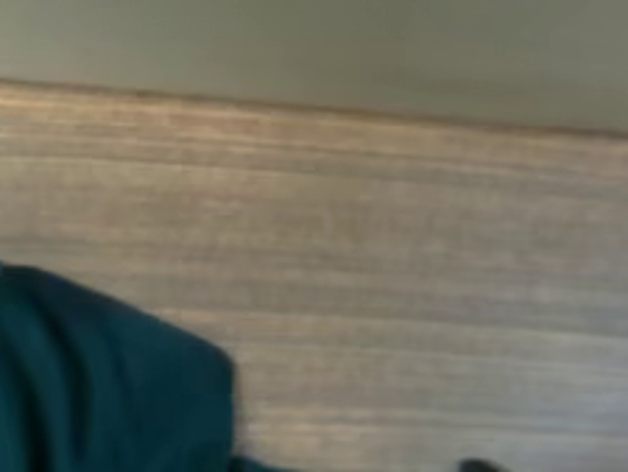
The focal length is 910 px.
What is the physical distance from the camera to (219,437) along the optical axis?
370 millimetres

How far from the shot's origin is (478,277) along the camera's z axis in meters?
0.430

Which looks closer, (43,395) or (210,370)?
(43,395)

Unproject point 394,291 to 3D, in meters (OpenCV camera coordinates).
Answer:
(0.032, 0.024, 0.416)

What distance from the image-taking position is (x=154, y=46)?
36.0 centimetres

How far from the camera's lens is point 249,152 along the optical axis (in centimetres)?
41.4

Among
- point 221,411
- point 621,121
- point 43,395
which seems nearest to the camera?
point 43,395

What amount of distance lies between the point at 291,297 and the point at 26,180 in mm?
125

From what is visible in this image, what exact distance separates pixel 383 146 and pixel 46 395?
0.630 feet

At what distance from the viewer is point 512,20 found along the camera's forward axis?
14.01 inches

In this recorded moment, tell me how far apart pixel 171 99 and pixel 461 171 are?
0.138 metres

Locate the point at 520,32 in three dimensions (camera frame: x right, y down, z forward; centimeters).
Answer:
(7.5, -7.8, 36.6)

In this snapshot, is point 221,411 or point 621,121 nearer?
point 221,411

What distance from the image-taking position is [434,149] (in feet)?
1.456

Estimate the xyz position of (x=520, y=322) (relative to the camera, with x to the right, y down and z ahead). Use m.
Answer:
(0.086, 0.037, 0.430)

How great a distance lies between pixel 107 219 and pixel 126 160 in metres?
0.029

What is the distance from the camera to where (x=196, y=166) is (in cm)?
40.4

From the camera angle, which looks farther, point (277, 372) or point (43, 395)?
point (277, 372)

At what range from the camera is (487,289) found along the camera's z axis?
430 mm

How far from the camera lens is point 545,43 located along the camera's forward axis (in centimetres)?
37.5

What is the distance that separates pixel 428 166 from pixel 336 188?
47 mm

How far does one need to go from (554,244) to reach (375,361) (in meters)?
0.105

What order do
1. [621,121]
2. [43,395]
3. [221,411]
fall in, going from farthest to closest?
[621,121] > [221,411] > [43,395]
